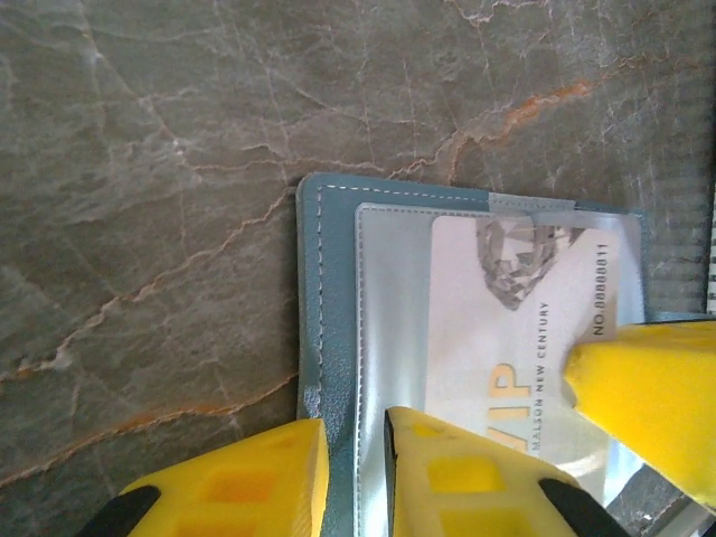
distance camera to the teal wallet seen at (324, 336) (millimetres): 90
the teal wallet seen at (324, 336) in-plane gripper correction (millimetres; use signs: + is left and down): [7, -20]
